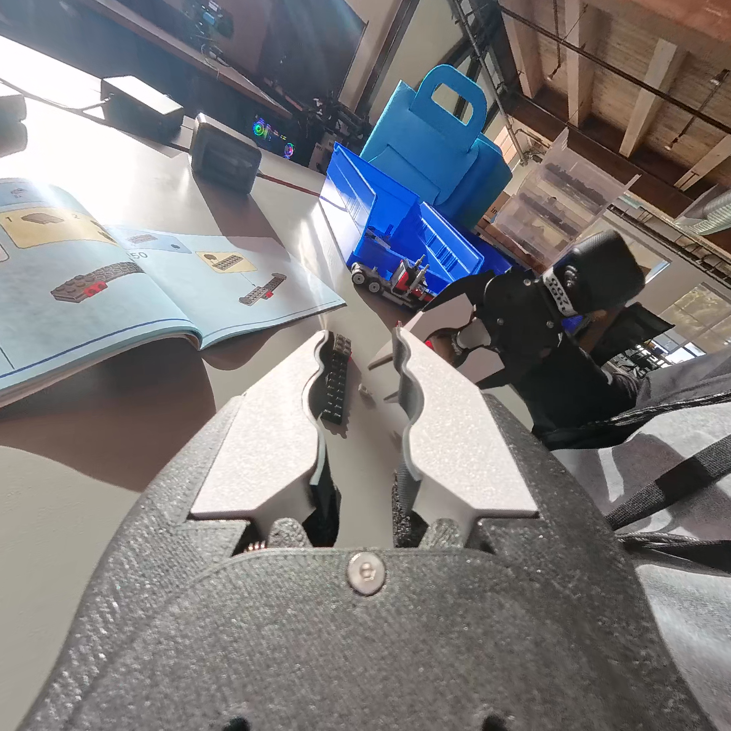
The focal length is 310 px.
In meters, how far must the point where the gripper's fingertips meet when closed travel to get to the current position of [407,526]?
0.123

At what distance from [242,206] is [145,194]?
0.121 metres

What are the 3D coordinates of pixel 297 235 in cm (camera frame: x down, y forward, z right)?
(-18.3, 43.1, -9.6)

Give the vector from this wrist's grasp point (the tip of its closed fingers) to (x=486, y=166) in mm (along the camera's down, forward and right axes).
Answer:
(-429, 534, 270)

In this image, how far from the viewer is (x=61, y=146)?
27.8 cm

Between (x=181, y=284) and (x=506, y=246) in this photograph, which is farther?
(x=506, y=246)

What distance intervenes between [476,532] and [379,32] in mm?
5879

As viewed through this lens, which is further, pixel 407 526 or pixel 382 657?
pixel 407 526

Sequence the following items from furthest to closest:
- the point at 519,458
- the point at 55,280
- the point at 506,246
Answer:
the point at 506,246 > the point at 55,280 > the point at 519,458

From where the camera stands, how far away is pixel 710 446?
0.227 m

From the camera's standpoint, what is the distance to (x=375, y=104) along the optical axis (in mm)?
4654

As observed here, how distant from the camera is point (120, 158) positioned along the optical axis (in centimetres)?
32.0

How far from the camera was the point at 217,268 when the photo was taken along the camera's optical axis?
0.273 m

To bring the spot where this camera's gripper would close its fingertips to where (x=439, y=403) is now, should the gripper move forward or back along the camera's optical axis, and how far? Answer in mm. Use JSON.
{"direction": "back", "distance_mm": 62}

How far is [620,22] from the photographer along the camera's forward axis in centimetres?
374.1

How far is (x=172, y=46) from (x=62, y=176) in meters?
1.880

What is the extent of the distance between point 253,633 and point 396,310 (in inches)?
16.10

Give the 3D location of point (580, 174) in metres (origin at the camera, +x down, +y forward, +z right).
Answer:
(-0.961, 1.541, 1.082)

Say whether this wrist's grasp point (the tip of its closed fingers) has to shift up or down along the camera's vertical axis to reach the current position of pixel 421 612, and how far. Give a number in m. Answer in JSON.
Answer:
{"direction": "down", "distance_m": 0.053}

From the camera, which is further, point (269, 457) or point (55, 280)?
point (55, 280)

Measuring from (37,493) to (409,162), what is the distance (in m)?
0.869

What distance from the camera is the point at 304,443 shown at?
7.8 centimetres

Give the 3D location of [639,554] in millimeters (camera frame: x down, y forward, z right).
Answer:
(130, 211, 188)

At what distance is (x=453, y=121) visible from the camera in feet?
2.233

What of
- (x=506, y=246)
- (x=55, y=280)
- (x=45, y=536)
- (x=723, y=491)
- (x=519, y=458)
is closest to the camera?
(x=519, y=458)

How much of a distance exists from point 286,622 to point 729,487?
293 mm

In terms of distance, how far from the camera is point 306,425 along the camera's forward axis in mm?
83
